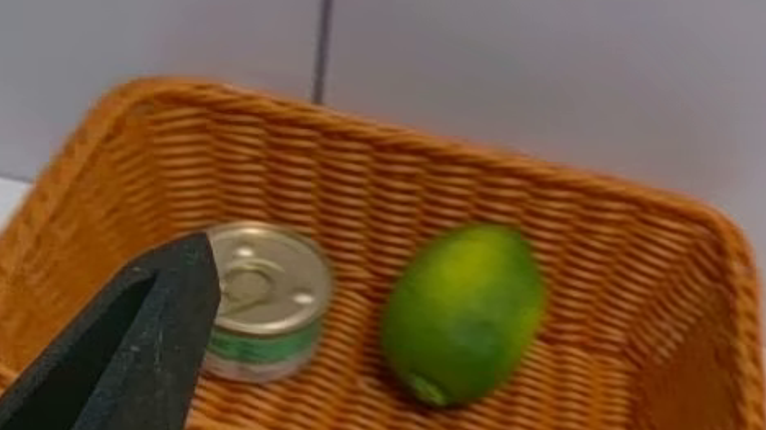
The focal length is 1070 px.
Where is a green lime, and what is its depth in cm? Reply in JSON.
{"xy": [465, 300], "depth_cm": 43.7}
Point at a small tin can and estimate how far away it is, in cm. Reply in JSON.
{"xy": [269, 267], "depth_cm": 45.8}
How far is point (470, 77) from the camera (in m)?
0.470
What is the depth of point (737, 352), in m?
0.429
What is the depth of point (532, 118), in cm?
48.1
